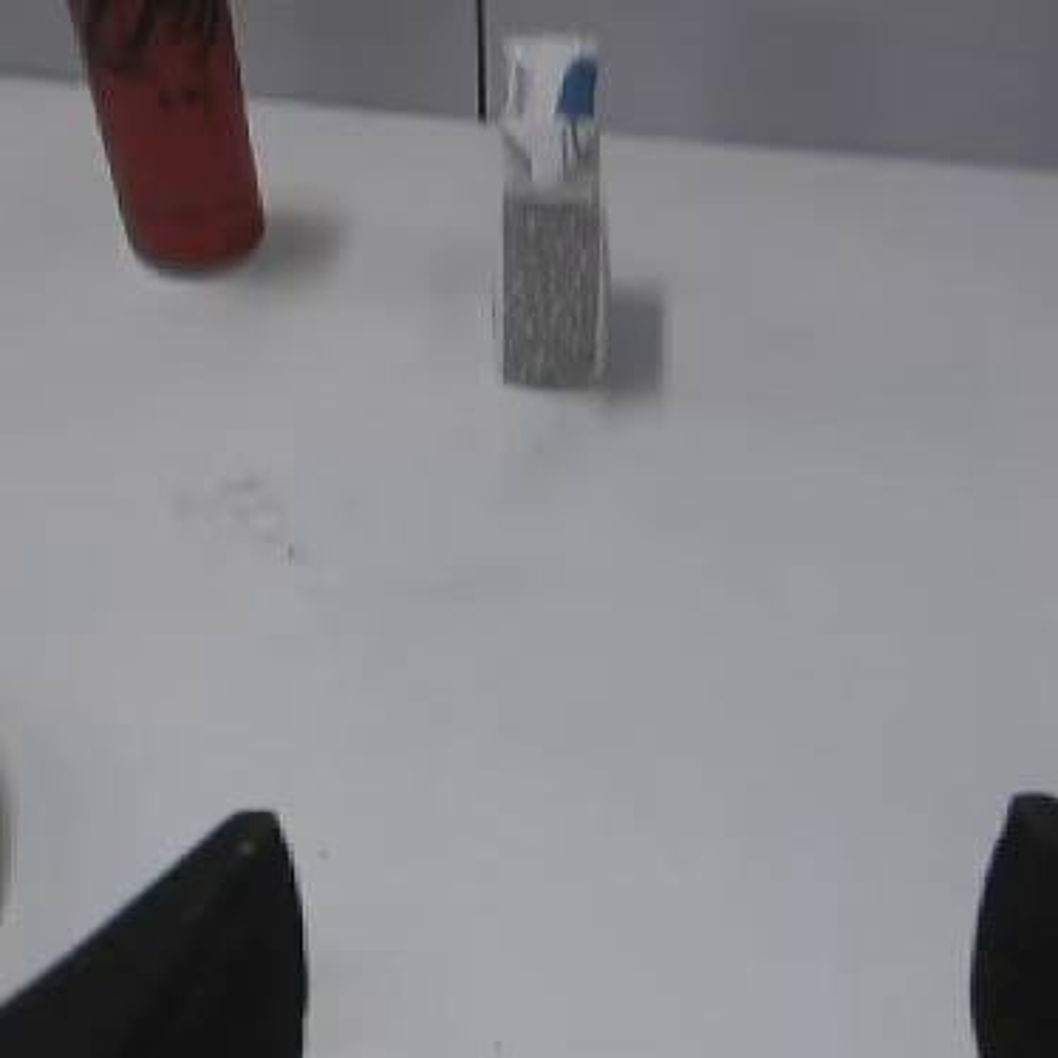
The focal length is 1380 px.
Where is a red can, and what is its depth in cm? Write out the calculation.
Position in the image: (162, 69)
Edges: (105, 141), (245, 117)
Span in pixels = sqrt((245 - 105)**2 + (141 - 117)**2) = 142 px
Physical span ~ 5.3 cm
Depth = focal length * physical span / span in pixels = 1380 * 5.3 / 142 = 51.5 cm
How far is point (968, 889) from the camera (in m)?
0.384
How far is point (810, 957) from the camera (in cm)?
36.8
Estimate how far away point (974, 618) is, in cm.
45.8
